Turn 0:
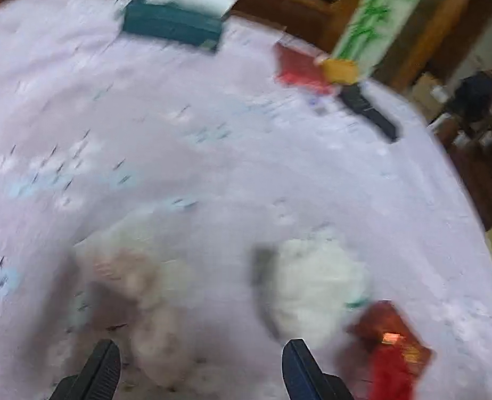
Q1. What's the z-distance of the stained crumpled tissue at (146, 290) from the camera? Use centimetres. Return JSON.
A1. {"answer_cm": 15.8}

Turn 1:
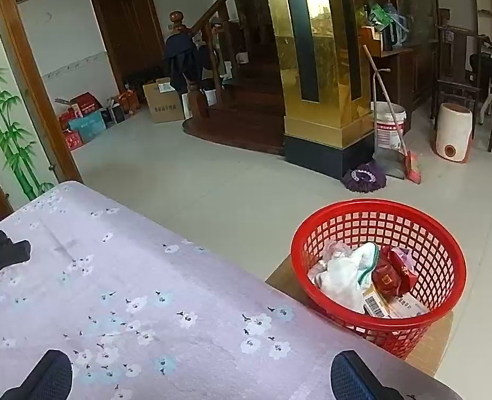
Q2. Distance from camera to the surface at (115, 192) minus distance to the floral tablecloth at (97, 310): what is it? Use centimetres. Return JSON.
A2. {"answer_cm": 199.2}

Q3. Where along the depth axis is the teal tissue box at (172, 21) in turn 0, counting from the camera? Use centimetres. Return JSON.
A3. {"answer_cm": 40.3}

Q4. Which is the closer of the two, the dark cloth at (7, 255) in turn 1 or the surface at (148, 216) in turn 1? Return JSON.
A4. {"answer": "dark cloth at (7, 255) in turn 1"}

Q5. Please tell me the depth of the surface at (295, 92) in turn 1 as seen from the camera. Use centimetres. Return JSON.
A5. {"answer_cm": 200.5}

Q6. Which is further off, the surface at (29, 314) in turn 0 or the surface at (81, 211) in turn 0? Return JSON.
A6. {"answer": "surface at (81, 211) in turn 0"}

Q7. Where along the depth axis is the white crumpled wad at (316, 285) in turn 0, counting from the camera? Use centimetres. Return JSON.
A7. {"answer_cm": 18.3}

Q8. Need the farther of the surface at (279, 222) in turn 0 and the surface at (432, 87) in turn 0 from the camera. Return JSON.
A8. {"answer": "surface at (432, 87) in turn 0"}

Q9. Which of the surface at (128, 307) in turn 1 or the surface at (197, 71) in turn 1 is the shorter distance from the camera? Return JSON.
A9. {"answer": "surface at (128, 307) in turn 1"}

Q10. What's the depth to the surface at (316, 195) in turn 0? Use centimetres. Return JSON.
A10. {"answer_cm": 31.4}

